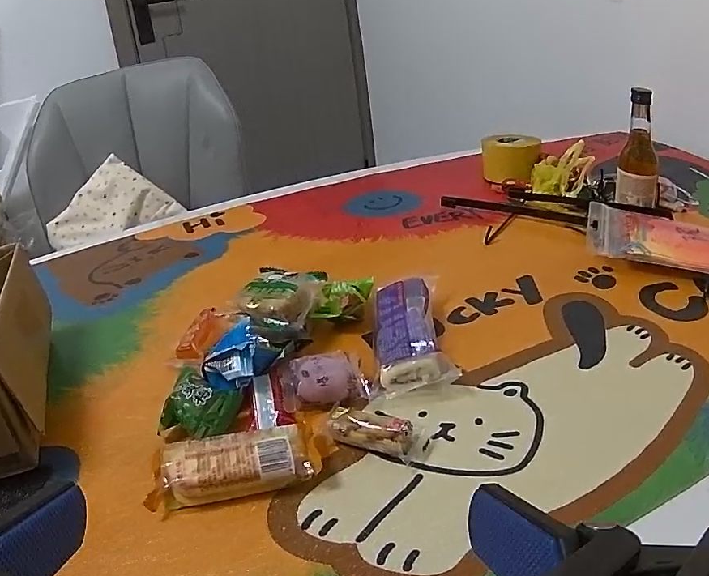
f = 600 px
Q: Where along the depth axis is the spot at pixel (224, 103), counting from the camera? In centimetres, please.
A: Depth: 121.5cm.
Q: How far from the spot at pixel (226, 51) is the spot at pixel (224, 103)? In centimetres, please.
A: Somewhere around 99.6cm.
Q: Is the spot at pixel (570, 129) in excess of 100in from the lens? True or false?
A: False
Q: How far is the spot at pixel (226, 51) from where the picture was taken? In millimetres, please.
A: I'd estimate 2069mm.
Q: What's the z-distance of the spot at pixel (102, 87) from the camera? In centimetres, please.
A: That's 124.1cm.
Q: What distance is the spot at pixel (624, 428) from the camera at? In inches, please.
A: 14.7in.
